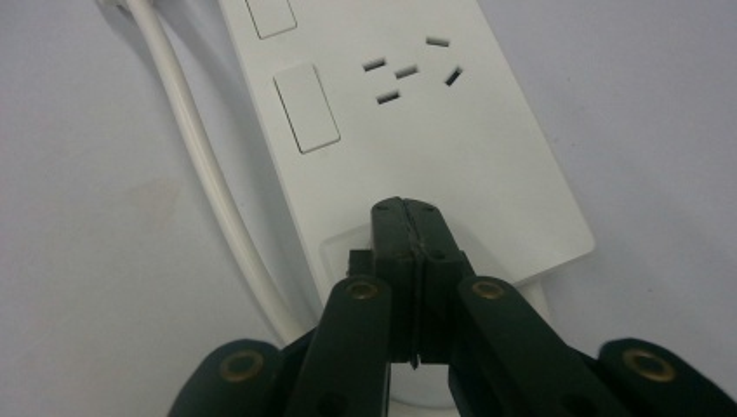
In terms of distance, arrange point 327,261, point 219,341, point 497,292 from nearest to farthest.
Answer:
1. point 497,292
2. point 327,261
3. point 219,341

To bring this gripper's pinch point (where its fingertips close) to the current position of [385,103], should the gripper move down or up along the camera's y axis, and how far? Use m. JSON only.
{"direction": "up", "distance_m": 0.041}

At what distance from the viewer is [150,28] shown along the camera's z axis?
0.127 metres

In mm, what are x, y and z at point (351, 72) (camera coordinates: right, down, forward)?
(-5, -45, 126)

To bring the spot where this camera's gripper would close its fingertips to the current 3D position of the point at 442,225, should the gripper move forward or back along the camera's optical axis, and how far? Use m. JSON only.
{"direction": "back", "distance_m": 0.027}

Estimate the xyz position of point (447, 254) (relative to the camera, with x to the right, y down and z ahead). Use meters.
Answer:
(0.016, 0.009, 0.075)

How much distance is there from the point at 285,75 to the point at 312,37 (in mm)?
17

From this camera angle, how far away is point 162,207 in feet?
0.470

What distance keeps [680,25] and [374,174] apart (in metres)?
0.147

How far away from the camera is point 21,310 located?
0.136 metres

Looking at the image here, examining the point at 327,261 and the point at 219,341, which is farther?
the point at 219,341

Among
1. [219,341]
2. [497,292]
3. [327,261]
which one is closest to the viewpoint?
[497,292]

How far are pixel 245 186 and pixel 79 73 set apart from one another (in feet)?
0.284

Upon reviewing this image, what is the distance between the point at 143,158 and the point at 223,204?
2.13 inches

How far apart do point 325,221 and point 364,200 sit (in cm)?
1.3

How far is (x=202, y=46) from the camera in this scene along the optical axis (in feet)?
0.510

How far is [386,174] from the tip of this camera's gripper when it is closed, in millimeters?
19

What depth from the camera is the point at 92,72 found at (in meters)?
0.154

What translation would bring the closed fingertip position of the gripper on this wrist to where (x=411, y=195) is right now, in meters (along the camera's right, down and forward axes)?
(0.005, -0.010, 0.006)

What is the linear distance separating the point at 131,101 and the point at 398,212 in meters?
0.126

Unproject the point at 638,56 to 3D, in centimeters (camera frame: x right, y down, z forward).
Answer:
(11.0, -6.2, 15.3)

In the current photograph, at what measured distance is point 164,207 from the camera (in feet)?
0.469

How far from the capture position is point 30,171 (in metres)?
0.146

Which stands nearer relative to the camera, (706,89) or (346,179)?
(346,179)

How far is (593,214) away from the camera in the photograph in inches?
5.54

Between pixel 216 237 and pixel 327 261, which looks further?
pixel 216 237

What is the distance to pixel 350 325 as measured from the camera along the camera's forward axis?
6.2 cm
